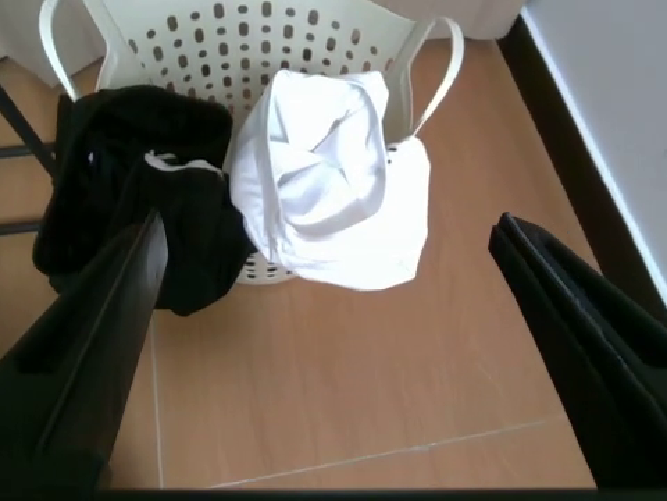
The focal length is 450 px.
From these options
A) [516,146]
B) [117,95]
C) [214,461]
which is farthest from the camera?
[516,146]

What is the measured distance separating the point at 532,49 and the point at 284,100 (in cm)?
76.0

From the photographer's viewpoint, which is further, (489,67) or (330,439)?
(489,67)

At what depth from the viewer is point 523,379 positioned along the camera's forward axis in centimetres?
79.0

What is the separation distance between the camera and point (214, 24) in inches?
25.81

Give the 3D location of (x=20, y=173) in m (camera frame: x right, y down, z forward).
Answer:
(-0.583, -0.144, 0.799)

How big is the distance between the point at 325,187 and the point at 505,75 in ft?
2.60

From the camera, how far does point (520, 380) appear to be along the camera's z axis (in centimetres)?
78.8

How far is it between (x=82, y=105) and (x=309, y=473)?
57.7 cm

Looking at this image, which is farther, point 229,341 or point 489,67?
point 489,67

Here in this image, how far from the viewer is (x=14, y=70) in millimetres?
880

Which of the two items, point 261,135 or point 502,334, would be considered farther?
point 502,334

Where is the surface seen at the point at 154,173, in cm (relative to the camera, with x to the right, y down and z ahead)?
(-17.7, -7.7, 43.8)

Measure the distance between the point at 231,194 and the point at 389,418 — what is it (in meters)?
0.46

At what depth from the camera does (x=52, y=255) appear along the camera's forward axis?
415 mm

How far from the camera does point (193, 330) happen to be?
735 mm

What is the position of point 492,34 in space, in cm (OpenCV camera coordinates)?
(35.6, -48.5, 104.4)

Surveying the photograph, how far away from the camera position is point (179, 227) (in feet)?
1.48

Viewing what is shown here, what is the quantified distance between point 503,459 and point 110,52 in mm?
819

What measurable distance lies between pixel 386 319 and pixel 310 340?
138 mm

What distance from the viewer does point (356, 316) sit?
787 mm

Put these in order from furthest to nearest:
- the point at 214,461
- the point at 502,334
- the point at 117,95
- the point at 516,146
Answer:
the point at 516,146 > the point at 502,334 > the point at 214,461 > the point at 117,95

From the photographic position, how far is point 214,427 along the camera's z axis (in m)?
0.68
